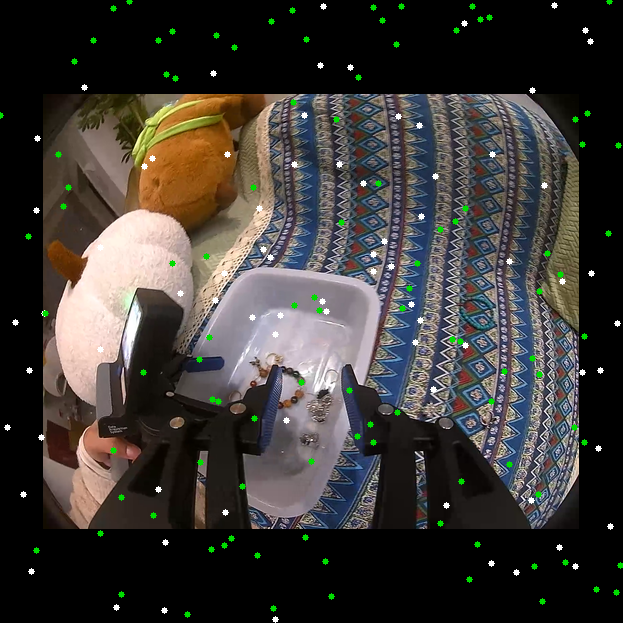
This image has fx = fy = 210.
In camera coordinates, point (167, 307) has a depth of eleven centimetres.
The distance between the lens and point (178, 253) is twenty-five centimetres.
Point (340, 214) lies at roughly thirty-six centimetres from the camera.
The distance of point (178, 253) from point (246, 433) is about twenty-eight centimetres.
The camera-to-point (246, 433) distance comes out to six centimetres.
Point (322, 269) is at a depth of thirty-six centimetres.
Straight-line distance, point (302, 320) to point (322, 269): ten centimetres.
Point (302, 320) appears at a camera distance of thirty-two centimetres.
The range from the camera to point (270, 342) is thirty-one centimetres.
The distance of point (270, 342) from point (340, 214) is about twenty-six centimetres.
